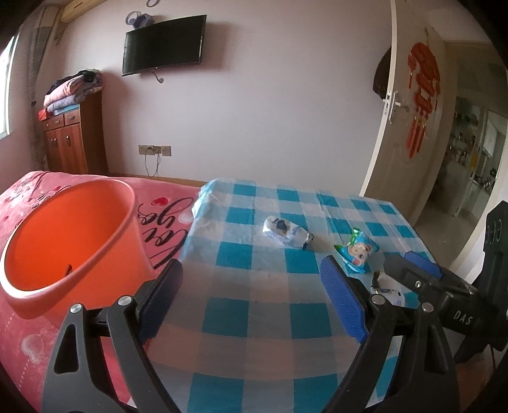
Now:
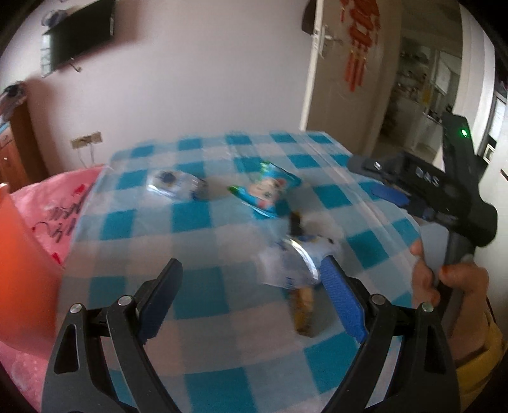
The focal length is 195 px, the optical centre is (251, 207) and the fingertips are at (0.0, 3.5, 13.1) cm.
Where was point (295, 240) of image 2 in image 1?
[378, 290]
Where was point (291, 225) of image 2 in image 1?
[373, 279]
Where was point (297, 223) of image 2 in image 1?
[376, 279]
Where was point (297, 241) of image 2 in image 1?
[379, 292]
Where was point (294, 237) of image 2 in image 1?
[376, 289]
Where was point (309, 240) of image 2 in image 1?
[386, 291]
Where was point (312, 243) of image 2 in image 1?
[388, 294]
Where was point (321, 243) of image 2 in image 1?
[393, 294]
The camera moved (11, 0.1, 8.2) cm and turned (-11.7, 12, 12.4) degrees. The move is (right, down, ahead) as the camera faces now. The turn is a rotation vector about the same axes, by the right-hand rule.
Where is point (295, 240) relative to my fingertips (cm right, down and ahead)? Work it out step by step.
Same point in image 1: (378, 290)
Lens distortion: too large to triangulate
Depth ≈ 20.8 cm
Right of the camera ≈ 4.9 cm
Down from the camera ≈ 3.6 cm
Offset = (right, down, depth) - fingertips = (4.9, 3.6, 20.8) - (0.0, 3.5, 13.1) = (4.9, 0.1, 7.7) cm
Between the fingers? no
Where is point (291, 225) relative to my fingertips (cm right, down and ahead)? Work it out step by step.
Same point in image 1: (373, 279)
Lens distortion: too large to triangulate
Depth ≈ 23.2 cm
Right of the camera = (x - centre x) * depth / focal length = (291 - 251) * 23.2 / 195 = 4.8 cm
Down from the camera = (y - centre y) * depth / focal length = (225 - 207) * 23.2 / 195 = 2.1 cm
Offset = (right, down, depth) - fingertips = (4.8, 2.1, 23.2) - (0.0, 3.5, 13.1) = (4.8, -1.4, 10.1) cm
Between the fingers? no
